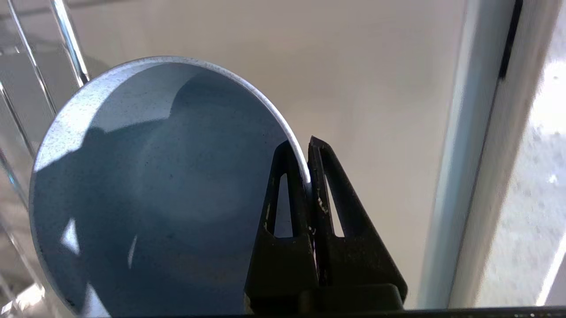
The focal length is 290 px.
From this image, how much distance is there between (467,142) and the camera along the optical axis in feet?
0.597

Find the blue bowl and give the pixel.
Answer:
(150, 190)

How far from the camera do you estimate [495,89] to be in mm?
166

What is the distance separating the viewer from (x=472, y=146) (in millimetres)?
183

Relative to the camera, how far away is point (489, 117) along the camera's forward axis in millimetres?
172

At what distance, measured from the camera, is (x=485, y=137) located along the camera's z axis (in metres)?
0.176

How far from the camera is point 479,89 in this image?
168mm
